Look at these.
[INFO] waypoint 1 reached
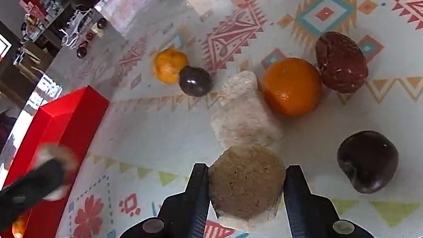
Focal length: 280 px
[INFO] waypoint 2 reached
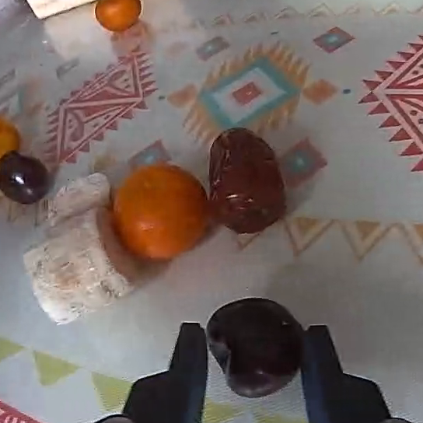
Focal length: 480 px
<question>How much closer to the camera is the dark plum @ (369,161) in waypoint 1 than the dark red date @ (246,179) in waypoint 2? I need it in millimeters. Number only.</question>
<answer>50</answer>
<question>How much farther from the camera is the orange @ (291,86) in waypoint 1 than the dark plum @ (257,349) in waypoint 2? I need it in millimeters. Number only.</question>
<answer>32</answer>
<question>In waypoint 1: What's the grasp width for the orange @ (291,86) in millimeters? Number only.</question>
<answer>34</answer>
